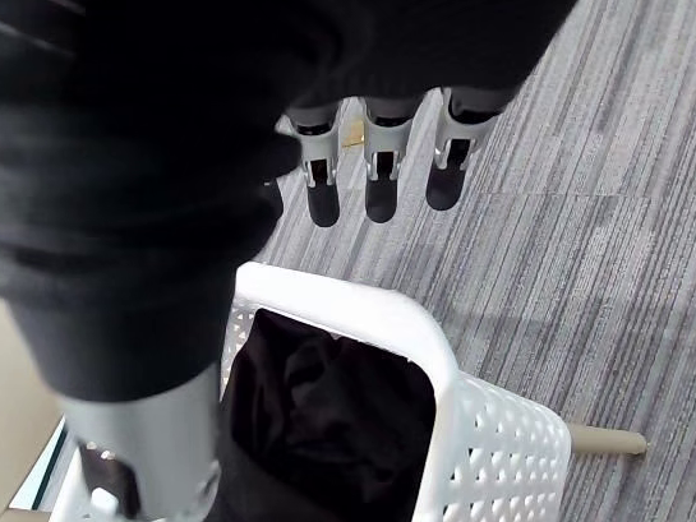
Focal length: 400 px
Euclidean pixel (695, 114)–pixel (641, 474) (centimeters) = 42
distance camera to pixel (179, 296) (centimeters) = 6
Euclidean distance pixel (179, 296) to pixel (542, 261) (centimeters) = 60
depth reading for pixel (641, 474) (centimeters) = 43
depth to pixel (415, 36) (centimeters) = 7
